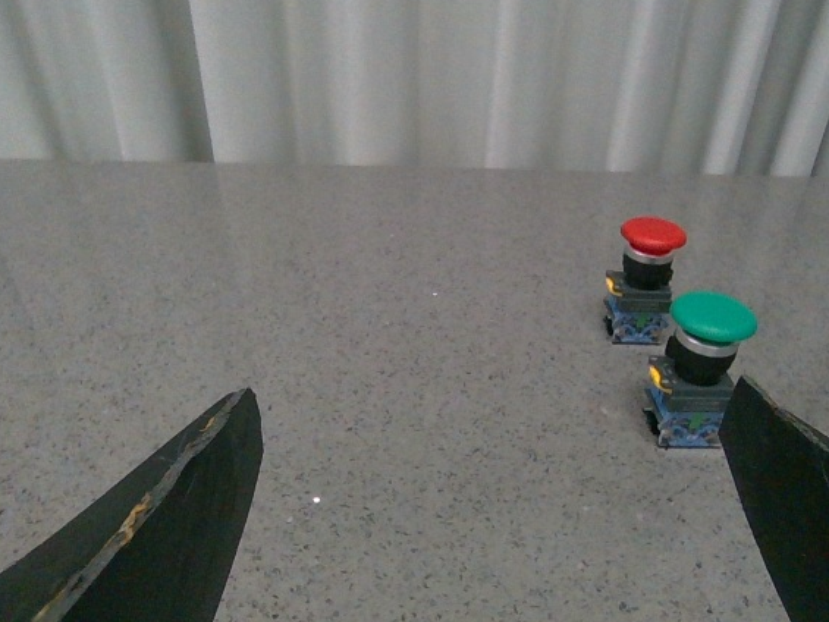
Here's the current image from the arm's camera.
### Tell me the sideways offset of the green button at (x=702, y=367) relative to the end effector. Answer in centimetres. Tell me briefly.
Roughly 11.7cm to the right for the green button at (x=702, y=367).

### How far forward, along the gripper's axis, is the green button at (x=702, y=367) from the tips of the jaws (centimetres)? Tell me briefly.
Around 13.5cm forward.

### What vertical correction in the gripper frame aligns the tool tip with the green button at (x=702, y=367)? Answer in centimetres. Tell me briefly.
It's 10.4cm down.

